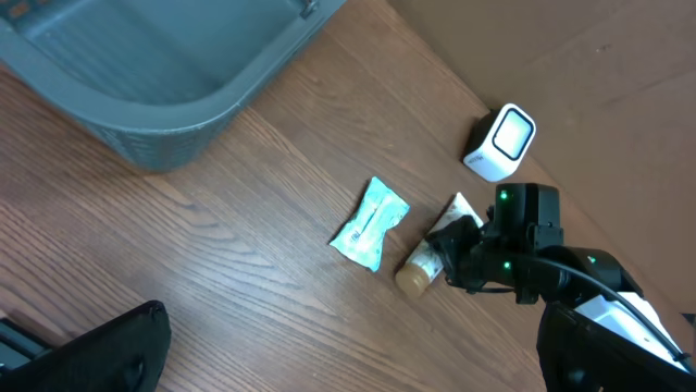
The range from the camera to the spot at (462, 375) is 23 in.
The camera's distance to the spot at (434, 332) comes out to 23 in.
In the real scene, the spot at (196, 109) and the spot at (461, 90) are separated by 23 in, point to point.
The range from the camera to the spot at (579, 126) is 27 in.
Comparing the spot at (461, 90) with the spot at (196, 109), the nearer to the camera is the spot at (196, 109).
